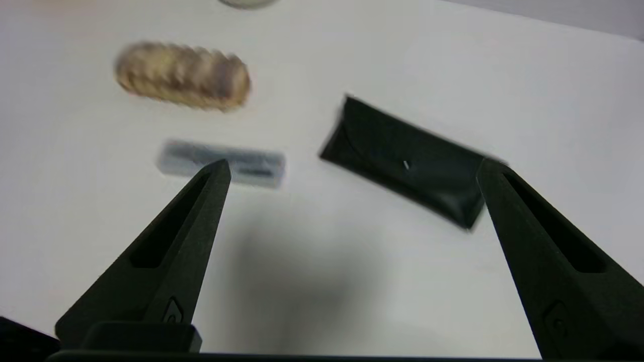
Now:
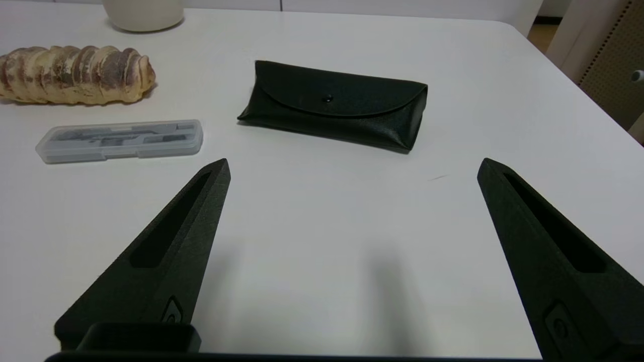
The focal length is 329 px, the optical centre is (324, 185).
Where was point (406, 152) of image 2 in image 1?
[467, 231]
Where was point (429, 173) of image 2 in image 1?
[481, 261]
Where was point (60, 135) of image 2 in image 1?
[171, 148]
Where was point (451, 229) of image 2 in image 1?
[482, 330]
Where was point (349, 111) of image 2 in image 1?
[424, 178]
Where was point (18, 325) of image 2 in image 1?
hidden
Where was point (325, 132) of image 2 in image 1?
[396, 190]
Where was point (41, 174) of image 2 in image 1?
[157, 185]
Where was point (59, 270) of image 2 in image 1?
hidden
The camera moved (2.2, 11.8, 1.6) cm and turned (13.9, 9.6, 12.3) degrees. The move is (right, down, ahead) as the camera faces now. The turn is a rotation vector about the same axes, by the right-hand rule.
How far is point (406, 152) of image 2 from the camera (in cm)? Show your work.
Match in image 1: (467, 231)
Lens distortion: small
With the camera's turn undone = (467, 231) rotated by (-13.9, -9.6, -12.3) degrees = (426, 285)
Parallax in y = 285 - 152 = 133 px
Pixels from centre = 285 - 185 = 100 px
Depth = (focal length * move down - pixels from centre * move ahead) / parallax = (329 * 11.8 - 100 * 1.6) / 133 = (3882.2 - 160) / 133 = 3722.2 / 133 = 28.0 cm
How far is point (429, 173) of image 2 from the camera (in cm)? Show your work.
Match in image 1: (481, 261)
Lens distortion: small
With the camera's turn undone = (481, 261) rotated by (-13.9, -9.6, -12.3) degrees = (448, 312)
Parallax in y = 312 - 173 = 139 px
Pixels from centre = 312 - 185 = 127 px
Depth = (focal length * move down - pixels from centre * move ahead) / parallax = (329 * 11.8 - 127 * 1.6) / 139 = (3882.2 - 203.2) / 139 = 3679 / 139 = 26.5 cm
